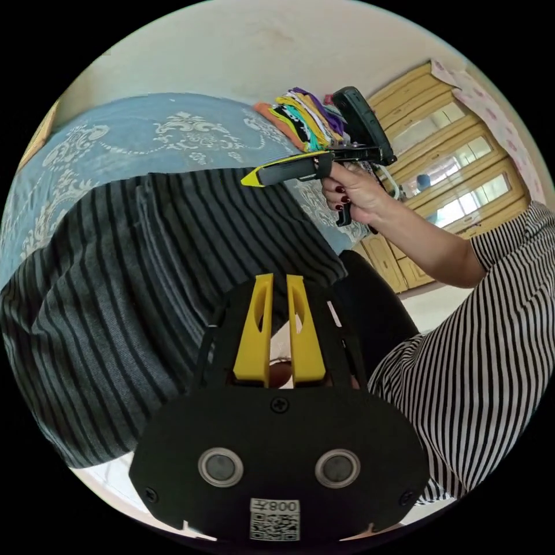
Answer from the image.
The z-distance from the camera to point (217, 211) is 25 cm.
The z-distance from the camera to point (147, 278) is 17 cm.
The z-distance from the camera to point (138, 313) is 15 cm.
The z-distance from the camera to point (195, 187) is 23 cm.
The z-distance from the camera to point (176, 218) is 21 cm.
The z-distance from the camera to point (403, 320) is 35 cm.
